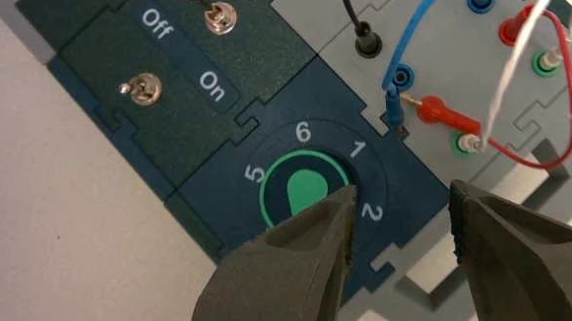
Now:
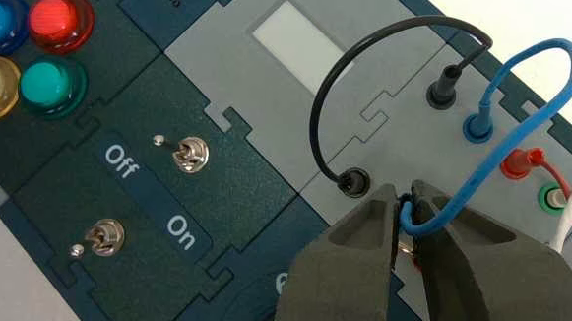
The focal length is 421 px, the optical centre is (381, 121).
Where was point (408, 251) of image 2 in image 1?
[413, 105]
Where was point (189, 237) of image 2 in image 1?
[219, 90]
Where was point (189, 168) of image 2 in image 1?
[219, 30]
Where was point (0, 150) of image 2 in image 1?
[46, 11]
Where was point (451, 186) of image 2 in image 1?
[454, 51]
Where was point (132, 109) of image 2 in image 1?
out of view
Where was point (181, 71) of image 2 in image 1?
out of view
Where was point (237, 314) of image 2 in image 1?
[262, 156]
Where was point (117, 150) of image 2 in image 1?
[153, 13]
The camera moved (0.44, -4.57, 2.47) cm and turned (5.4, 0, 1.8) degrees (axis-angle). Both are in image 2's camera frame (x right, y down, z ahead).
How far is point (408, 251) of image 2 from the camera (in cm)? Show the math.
Match in image 1: (413, 105)
Lens distortion: small
With the camera's turn undone = (413, 105) rotated by (-5.4, 0, -1.8) degrees = (413, 144)
Parallax in y = 144 - 251 = -107 px
Pixels from centre = 144 - 121 = 23 px
Depth = (focal length * move down - pixels from centre * move ahead) / parallax = (421 * (-4.57) - 23 * 2.47) / (-107) = (-1923.97 - 56.81) / (-107) = -1980.78 / (-107) = 18.5 cm
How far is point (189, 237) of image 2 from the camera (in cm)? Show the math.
Match in image 1: (219, 90)
Lens distortion: small
With the camera's turn undone = (219, 90) rotated by (-5.4, 0, -1.8) degrees = (219, 135)
Parallax in y = 135 - 237 = -102 px
Pixels from centre = 135 - 121 = 14 px
Depth = (focal length * move down - pixels from centre * move ahead) / parallax = (421 * (-4.57) - 14 * 2.47) / (-102) = (-1923.97 - 34.58) / (-102) = -1958.55 / (-102) = 19.2 cm
